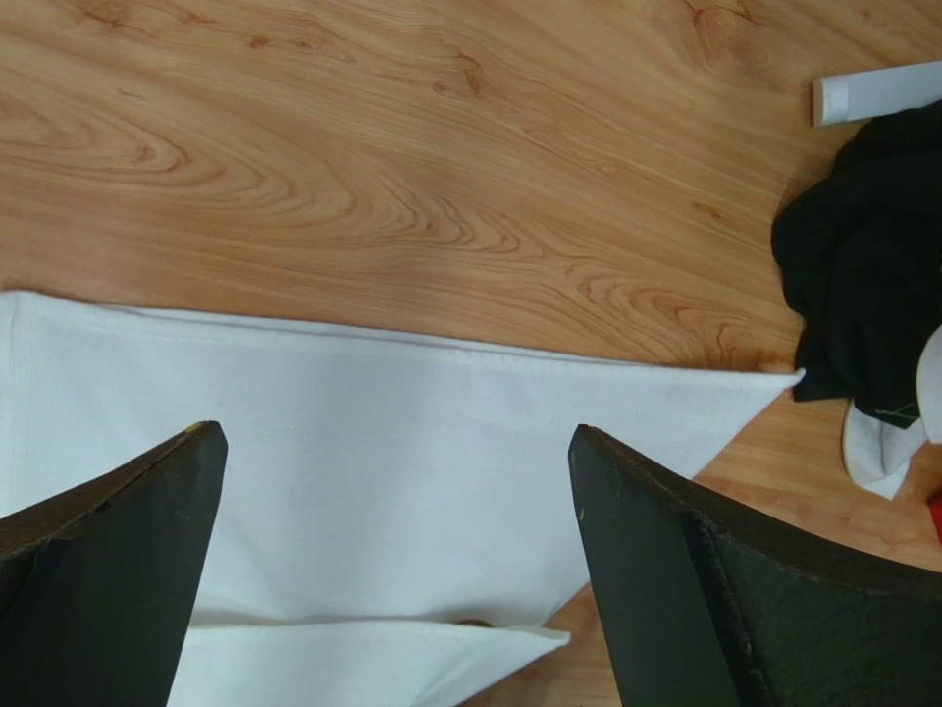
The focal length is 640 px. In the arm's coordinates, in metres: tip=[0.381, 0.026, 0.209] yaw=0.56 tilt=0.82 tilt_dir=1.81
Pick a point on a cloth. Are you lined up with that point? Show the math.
Cloth: pixel (915, 197)
Going straight down, the gripper lands at: (278, 357)
Error right in the image ≈ 0.371 m
Error up in the image ≈ 0.094 m
Image right, in the arm's axes = (cos(yaw), sin(yaw)) = (cos(0.56), sin(0.56)) = (0.847, 0.531)
Image up, in the arm's axes = (-sin(yaw), cos(yaw)) = (-0.531, 0.847)
Move = error right × image right + error up × image up = 0.371 × (0.847, 0.531) + 0.094 × (-0.531, 0.847) = (0.264, 0.277) m
New position = tip + move = (0.381, 0.026) + (0.264, 0.277) = (0.645, 0.303) m
Distance to move = √(0.264² + 0.277²) = 0.383 m
Lined up (within 0.02 m)? 0.383 ≥ 0.02, so no
